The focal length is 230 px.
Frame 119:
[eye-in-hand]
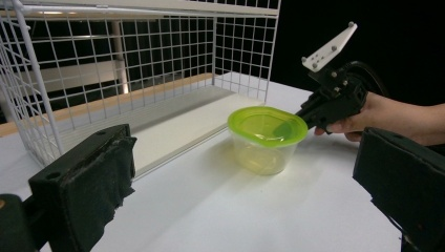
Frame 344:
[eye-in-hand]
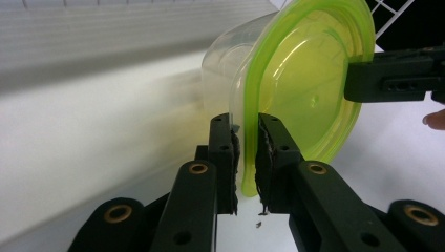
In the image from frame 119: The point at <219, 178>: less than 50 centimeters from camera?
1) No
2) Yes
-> 2) Yes
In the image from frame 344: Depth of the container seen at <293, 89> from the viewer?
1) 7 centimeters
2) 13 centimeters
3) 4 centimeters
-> 2) 13 centimeters
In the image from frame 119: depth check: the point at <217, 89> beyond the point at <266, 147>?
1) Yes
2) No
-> 1) Yes
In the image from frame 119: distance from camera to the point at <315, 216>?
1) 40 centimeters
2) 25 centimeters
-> 2) 25 centimeters
